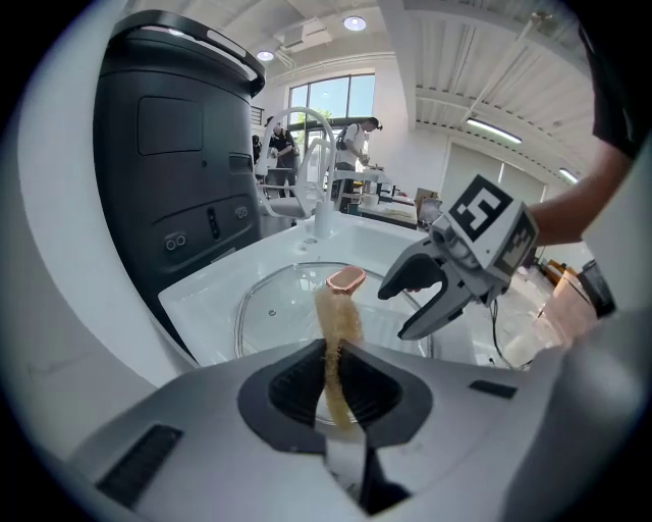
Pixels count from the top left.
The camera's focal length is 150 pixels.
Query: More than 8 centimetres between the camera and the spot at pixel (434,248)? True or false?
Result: true
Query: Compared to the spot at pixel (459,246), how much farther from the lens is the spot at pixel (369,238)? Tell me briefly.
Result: 50.3 centimetres.
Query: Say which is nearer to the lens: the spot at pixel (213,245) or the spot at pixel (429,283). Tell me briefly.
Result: The closer one is the spot at pixel (429,283).
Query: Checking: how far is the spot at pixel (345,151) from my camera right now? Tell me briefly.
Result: Depth: 197.9 centimetres.
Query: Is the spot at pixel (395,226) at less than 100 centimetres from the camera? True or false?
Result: true
